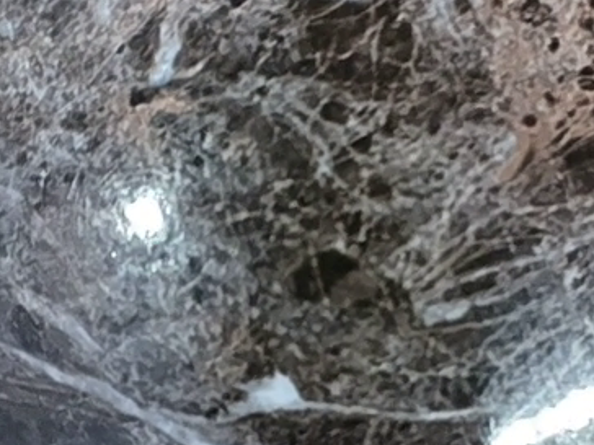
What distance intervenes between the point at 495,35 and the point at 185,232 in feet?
0.179

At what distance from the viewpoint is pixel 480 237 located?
80mm

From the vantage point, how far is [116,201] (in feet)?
0.276

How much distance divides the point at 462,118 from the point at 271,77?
0.092 ft

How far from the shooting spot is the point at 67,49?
0.081 metres

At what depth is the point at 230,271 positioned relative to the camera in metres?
0.084

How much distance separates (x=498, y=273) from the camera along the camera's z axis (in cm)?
8.1

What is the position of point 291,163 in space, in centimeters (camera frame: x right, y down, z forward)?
(-0.1, -0.8, 8.1)

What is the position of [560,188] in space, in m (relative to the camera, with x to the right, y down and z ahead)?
(0.040, -0.006, 0.078)

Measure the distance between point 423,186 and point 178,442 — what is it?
5.9 cm

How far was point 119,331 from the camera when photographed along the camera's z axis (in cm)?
8.7

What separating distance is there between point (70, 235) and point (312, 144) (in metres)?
0.041

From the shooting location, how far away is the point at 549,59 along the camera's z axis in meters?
0.075

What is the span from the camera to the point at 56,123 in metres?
0.083

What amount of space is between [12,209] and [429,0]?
7.3 centimetres

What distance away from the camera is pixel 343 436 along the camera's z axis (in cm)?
8.7

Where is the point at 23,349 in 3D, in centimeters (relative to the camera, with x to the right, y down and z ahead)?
(-4.9, 2.1, 8.9)
